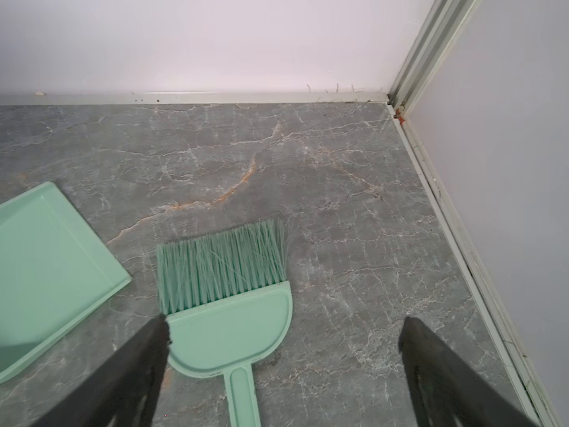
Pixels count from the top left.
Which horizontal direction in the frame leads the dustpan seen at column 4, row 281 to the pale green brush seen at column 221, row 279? right
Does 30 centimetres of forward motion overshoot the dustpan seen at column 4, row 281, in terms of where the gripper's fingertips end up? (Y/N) Y
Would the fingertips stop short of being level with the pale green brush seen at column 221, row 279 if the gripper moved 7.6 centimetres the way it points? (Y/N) Y
